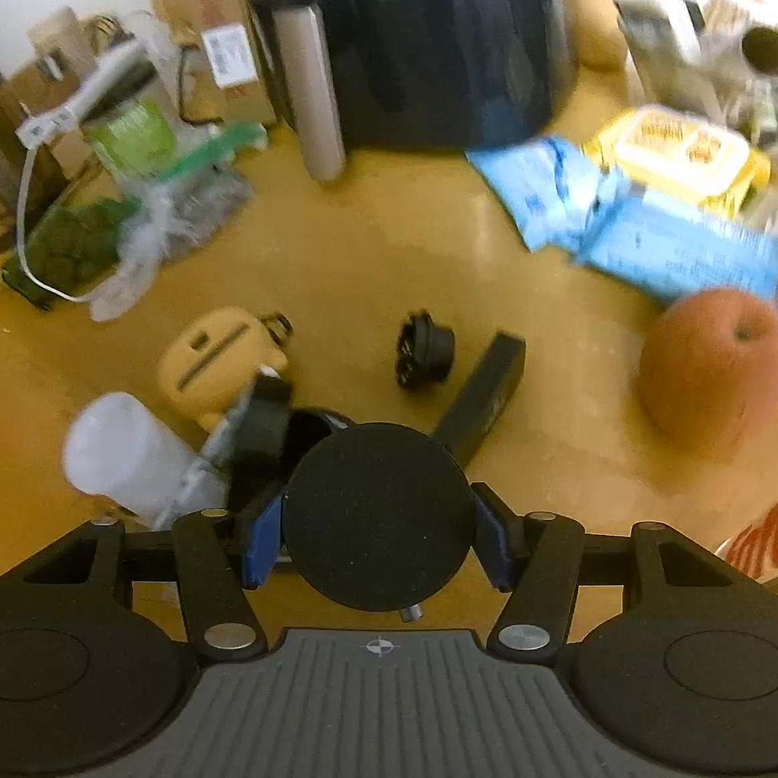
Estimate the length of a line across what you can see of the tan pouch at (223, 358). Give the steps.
Physical size ≈ 7.9 cm
Edge pixels: (166, 400), (282, 316)
Apparent size = √((282 − 166)² + (400 − 316)²) = 143 px
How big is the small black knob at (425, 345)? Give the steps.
Physical size ≈ 4.0 cm
Edge pixels: (423, 390), (428, 311)
Apparent size = √((428 − 423)² + (390 − 311)²) = 79 px
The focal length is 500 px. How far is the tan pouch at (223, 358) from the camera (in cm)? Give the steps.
Depth = focal length × physical size ÷ apparent size = 500 × 7.9 ÷ 143 = 27.6 cm
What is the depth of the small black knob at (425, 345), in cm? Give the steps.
Depth = focal length × physical size ÷ apparent size = 500 × 4.0 ÷ 79 = 25.3 cm
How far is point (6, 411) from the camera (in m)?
0.330
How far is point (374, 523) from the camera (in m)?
0.115
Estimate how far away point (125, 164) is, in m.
0.420
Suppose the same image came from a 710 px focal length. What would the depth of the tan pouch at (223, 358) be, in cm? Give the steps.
Depth = focal length × physical size ÷ apparent size = 710 × 7.9 ÷ 143 = 39.2 cm
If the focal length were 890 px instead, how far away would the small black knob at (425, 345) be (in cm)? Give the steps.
Depth = focal length × physical size ÷ apparent size = 890 × 4.0 ÷ 79 = 45.1 cm
